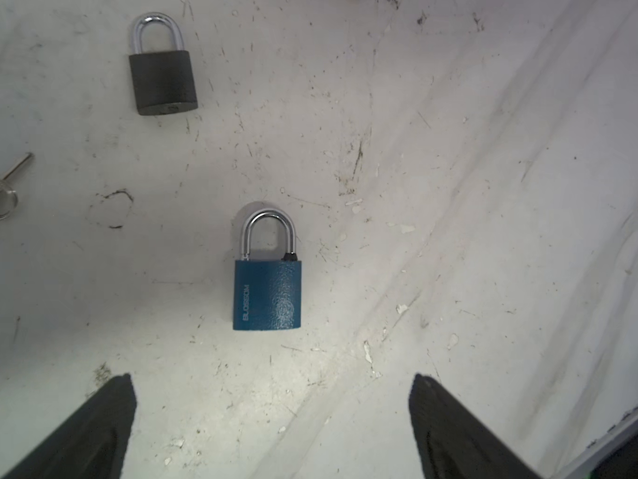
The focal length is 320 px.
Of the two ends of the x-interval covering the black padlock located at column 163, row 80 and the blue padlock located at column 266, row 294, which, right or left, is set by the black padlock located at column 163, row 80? left
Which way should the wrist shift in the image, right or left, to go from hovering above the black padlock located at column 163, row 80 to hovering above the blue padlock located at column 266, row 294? right
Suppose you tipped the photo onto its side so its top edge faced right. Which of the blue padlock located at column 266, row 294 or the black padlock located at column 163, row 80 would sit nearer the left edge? the blue padlock
